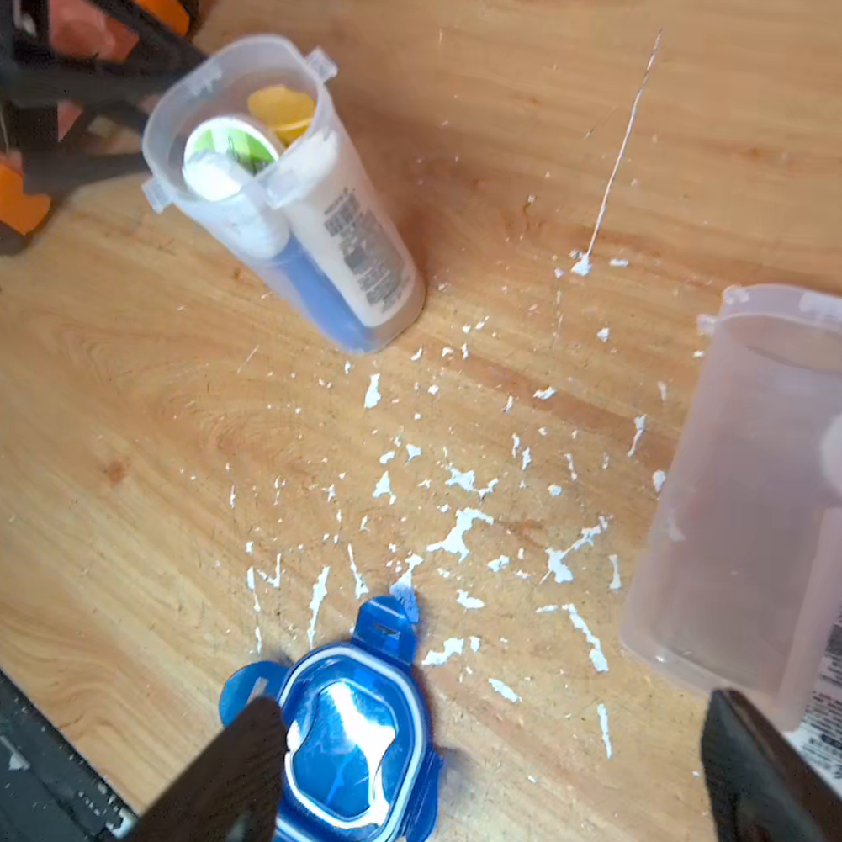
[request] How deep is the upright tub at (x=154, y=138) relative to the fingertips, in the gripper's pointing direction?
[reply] 19.0 centimetres
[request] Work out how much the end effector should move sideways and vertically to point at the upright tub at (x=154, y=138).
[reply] left: 14.4 centimetres, up: 7.5 centimetres
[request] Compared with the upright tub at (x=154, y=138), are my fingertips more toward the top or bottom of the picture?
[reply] bottom
